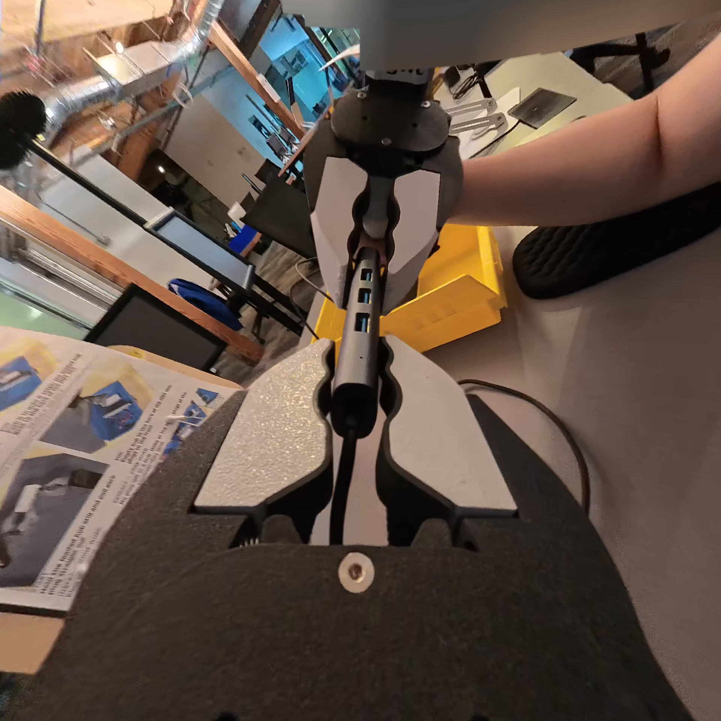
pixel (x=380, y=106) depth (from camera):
18.6 centimeters
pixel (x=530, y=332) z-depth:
35.3 centimeters
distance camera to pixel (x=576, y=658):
4.1 centimeters
